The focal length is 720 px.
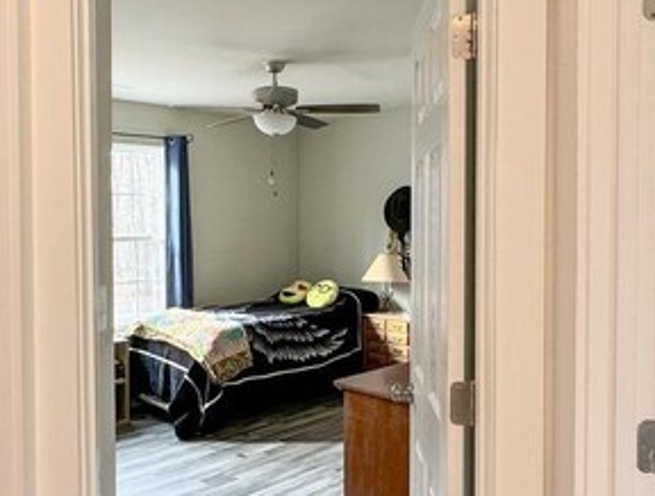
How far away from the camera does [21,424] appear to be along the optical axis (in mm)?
1159

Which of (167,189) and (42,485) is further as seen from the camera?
(167,189)

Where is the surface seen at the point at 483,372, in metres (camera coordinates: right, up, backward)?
(0.27, -0.22, -1.27)

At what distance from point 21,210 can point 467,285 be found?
0.81 meters

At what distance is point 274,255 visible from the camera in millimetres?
7486

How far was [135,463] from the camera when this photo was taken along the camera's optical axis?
4.27 metres

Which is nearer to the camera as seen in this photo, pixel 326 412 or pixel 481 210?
pixel 481 210

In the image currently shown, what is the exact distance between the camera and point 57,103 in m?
1.25

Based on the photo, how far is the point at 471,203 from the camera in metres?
1.42

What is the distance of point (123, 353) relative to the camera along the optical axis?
5.28m

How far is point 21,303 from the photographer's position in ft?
3.86

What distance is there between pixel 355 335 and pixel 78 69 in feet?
17.6

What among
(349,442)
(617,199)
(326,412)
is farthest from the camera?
(326,412)

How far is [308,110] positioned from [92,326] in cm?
376

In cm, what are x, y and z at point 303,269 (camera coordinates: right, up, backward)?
(-26, -26, -773)

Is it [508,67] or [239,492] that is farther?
[239,492]

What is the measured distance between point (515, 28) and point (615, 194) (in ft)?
1.11

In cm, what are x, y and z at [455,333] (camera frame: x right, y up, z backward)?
(24, -17, -138)

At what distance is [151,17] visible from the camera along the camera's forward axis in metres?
3.81

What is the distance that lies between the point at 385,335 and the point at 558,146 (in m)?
5.16

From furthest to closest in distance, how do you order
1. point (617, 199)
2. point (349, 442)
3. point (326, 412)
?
1. point (326, 412)
2. point (349, 442)
3. point (617, 199)

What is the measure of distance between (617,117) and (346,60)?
3764 millimetres

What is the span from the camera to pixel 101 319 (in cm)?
156
